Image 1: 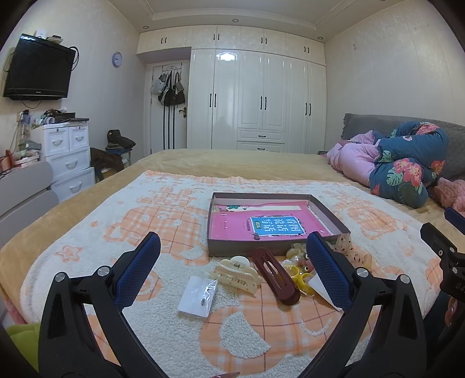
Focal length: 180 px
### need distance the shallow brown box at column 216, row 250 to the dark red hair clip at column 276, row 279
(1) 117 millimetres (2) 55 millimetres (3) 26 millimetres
(1)

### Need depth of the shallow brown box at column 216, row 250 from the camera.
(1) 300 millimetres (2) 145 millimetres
(1)

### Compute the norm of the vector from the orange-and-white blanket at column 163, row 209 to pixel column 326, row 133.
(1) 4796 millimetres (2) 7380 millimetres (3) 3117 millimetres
(3)

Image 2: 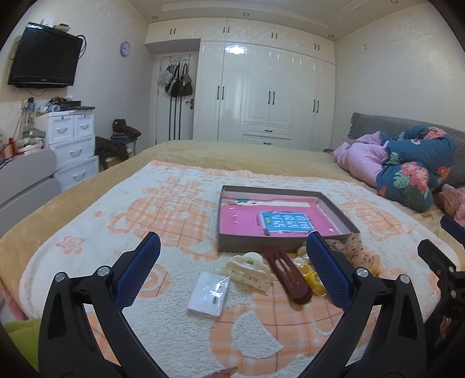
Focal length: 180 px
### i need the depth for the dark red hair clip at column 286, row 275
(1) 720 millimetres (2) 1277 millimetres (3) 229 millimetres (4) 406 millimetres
(3)

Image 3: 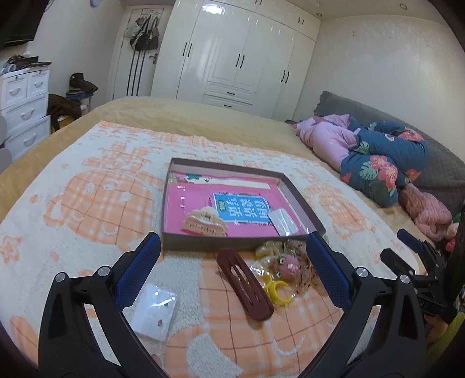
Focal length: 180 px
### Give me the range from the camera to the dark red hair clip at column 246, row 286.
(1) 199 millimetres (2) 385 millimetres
(1)

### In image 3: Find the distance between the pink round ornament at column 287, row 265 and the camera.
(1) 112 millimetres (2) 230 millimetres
(2)

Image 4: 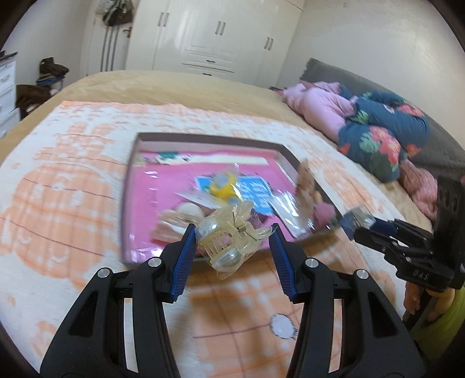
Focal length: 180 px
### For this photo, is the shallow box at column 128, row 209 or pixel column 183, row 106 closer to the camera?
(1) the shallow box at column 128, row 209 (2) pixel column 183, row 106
(1)

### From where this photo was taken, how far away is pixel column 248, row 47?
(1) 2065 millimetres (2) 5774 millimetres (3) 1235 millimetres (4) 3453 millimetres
(1)

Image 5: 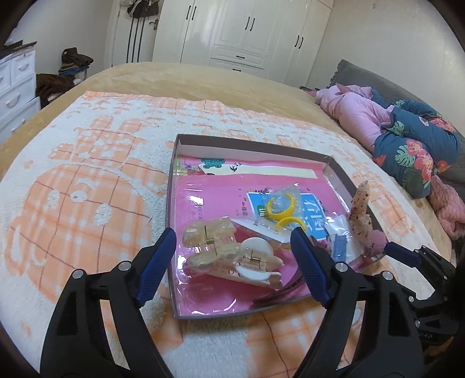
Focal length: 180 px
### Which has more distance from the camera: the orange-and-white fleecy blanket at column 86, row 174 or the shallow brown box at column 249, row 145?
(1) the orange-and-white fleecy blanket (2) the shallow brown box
(2)

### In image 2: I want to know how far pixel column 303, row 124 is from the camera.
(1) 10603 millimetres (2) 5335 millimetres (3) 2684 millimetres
(3)

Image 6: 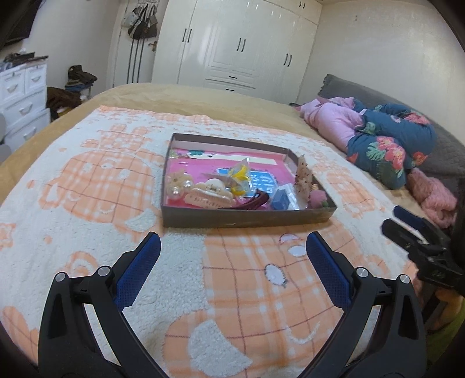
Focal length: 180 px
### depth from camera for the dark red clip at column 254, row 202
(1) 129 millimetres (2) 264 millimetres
(2)

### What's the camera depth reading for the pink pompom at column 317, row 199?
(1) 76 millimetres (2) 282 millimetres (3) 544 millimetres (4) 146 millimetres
(2)

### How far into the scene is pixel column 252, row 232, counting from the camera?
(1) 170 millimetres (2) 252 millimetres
(2)

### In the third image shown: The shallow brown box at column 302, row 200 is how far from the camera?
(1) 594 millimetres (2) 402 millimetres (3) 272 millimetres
(2)

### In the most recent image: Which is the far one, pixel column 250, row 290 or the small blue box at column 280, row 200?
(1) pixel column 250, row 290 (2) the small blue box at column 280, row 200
(2)

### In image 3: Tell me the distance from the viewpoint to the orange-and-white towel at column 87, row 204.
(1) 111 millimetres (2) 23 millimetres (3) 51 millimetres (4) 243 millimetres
(4)

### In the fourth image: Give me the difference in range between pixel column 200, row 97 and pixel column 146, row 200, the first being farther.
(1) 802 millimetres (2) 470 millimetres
(2)

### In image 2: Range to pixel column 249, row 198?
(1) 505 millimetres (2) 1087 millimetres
(1)

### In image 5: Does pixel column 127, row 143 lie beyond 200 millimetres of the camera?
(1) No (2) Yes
(2)

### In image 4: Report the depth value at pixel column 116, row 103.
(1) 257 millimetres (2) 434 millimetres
(2)

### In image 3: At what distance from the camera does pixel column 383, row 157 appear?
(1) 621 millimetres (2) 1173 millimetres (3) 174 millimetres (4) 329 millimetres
(1)

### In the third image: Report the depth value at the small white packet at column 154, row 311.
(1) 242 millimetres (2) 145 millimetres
(2)

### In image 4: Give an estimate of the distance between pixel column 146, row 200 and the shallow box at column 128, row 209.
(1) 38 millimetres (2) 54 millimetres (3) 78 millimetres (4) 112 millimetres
(1)

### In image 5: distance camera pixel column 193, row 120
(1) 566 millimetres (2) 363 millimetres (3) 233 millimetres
(2)

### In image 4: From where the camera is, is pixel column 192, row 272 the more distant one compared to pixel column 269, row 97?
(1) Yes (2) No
(2)

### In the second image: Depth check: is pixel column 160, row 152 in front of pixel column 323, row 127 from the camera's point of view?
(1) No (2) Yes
(2)

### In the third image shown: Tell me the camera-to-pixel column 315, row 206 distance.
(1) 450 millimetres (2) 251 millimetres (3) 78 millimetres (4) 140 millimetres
(1)

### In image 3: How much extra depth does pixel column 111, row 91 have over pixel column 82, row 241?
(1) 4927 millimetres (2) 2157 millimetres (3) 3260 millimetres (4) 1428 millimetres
(2)

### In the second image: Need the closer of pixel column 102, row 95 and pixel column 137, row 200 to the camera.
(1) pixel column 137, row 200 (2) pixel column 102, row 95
(1)

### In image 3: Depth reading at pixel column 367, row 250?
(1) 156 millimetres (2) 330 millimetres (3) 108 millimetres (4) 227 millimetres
(2)

